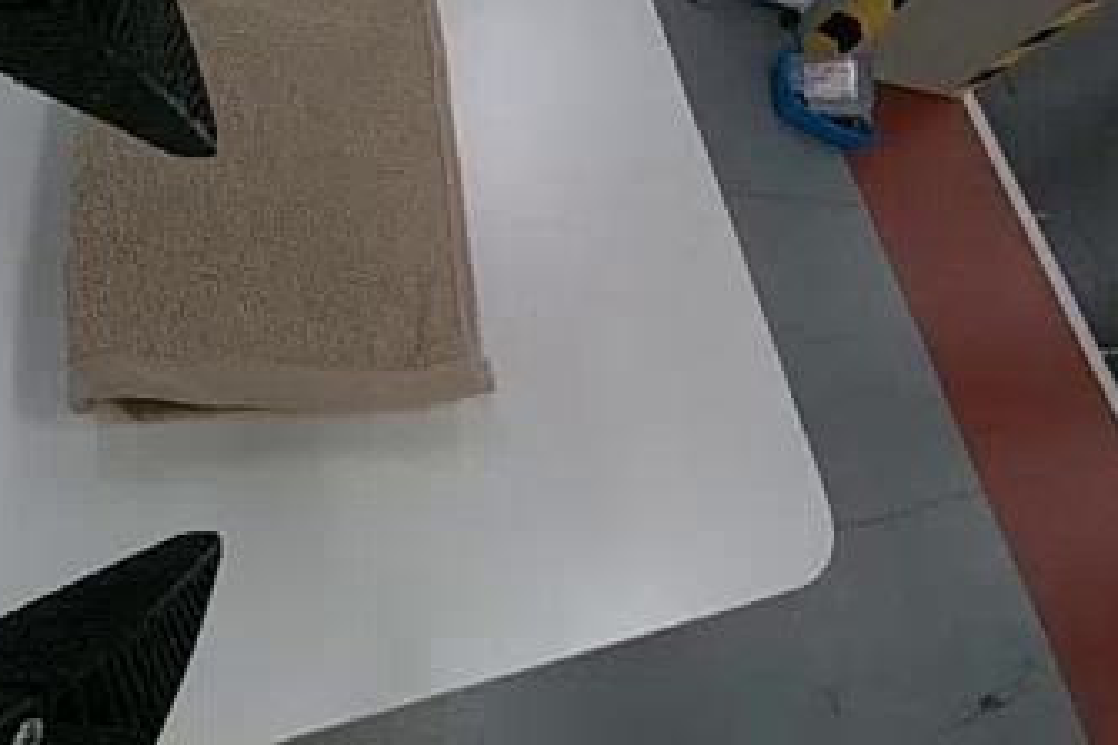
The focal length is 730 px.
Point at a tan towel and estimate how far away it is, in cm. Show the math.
Position in the image: (275, 268)
Edge pixels: (78, 178), (455, 178)
Apparent size = 455 - 78 = 377 px
Real size ≈ 16.6 cm
Depth = focal length × real size / apparent size = 730 × 16.6 / 377 = 32.1 cm
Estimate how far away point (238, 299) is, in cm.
29.2
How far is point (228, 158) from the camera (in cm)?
31.6
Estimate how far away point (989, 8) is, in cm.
211.7
